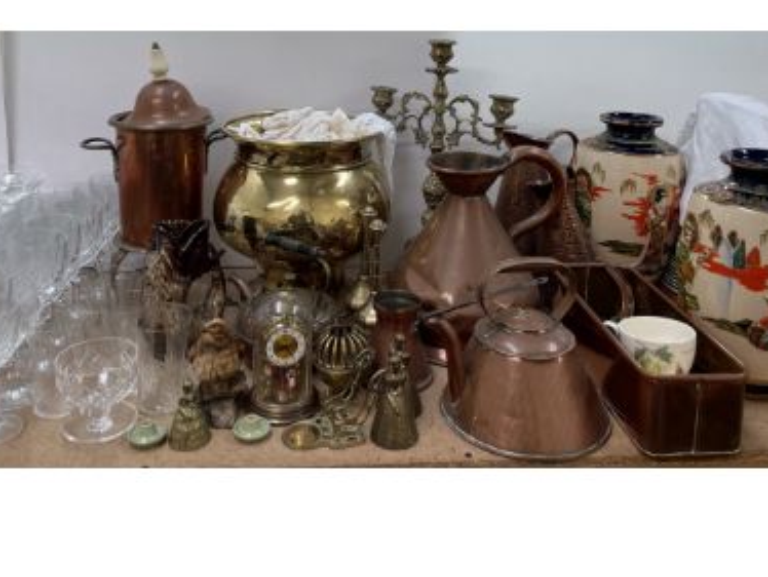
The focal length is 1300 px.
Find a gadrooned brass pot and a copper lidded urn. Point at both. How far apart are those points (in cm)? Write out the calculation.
Gadrooned brass pot: at (298, 202), depth: about 211.3 cm
Copper lidded urn: at (157, 157), depth: about 219.7 cm
Gap in the image plane: about 25.6 cm
Depth gap = 219.7 - 211.3 = 8.4 cm
Straight-line distance = sqrt(gap in the image plane^2 + depth gap^2) = sqrt(25.6^2 + 8.4^2) = 26.9 cm
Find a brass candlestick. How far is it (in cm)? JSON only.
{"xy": [438, 116], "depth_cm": 231.8}
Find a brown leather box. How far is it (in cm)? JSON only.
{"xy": [658, 397], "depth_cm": 189.5}
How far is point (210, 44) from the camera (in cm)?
239.9
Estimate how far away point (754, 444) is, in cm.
194.1
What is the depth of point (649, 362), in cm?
195.1
